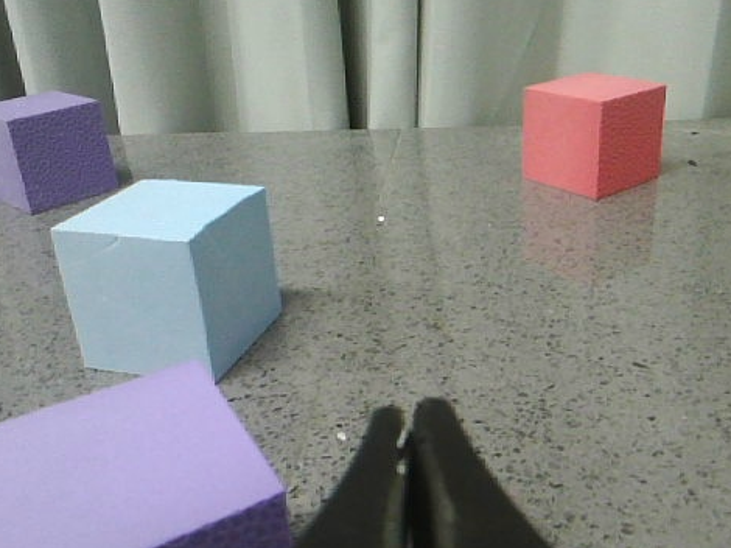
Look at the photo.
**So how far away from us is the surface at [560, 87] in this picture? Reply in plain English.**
Looks like 46.2 centimeters.

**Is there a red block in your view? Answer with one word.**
Yes

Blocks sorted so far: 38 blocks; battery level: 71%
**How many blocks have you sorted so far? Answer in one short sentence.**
I have sorted 38 blocks so far.

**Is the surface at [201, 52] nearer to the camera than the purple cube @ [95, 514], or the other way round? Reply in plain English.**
It's the purple cube @ [95, 514].

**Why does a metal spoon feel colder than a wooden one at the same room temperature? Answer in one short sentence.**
Metal conducts heat away from your hand faster than wood does.

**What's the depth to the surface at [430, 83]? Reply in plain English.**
Around 62.1 centimeters.

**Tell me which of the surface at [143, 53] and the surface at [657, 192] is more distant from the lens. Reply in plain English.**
Farther: the surface at [143, 53]

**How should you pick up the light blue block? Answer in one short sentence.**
Grip it gently but firmly on two opposite sides and lift it straight up without bumping the nearby blocks.

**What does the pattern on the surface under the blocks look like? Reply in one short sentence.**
It is speckled with small dark and light flecks, like granite.

